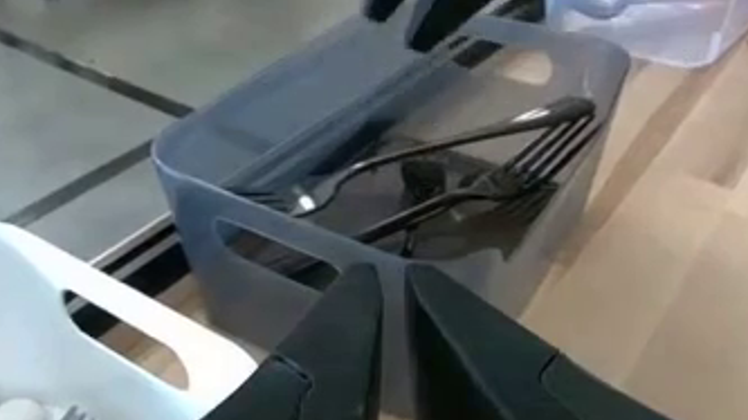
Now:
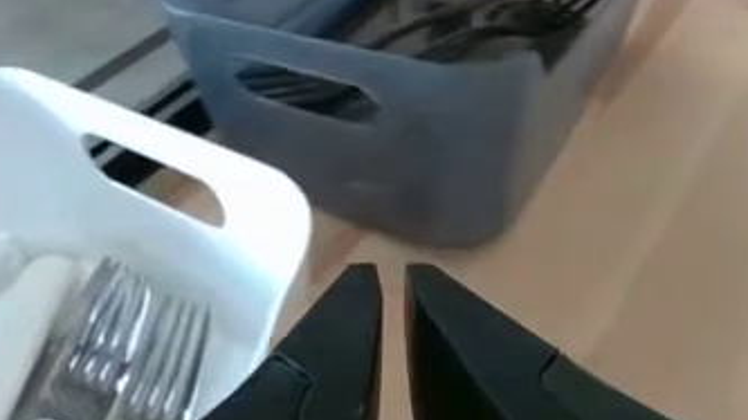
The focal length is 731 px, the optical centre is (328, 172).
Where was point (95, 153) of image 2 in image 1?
[67, 302]
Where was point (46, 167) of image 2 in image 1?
[24, 314]
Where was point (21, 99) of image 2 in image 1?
[5, 253]
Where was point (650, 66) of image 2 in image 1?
[609, 231]
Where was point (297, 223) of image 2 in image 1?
hidden
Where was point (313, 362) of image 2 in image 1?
on the gripper
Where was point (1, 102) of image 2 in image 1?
out of view
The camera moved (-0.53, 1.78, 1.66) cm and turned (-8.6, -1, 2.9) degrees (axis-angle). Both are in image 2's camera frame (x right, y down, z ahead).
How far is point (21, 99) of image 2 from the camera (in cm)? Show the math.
Same point in image 1: (5, 253)
Lens distortion: small
Corrected for the turn = (5, 253) rotated by (8.6, 1, -2.9) degrees = (24, 158)
Parallax in y = 158 − 99 = 59 px
Pixels from centre = 158 − 172 = -14 px
Depth = (focal length × move down − pixels from centre × move ahead) ÷ parallax = (731 × 1.78 − (-14) × 1.66) ÷ 59 = (1301.18 − (-23.24)) ÷ 59 = 1324.42 ÷ 59 = 22.4 cm
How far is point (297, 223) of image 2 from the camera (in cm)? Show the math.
Same point in image 1: hidden, so can't triangulate
Depth by eye ≈ 17.0 cm
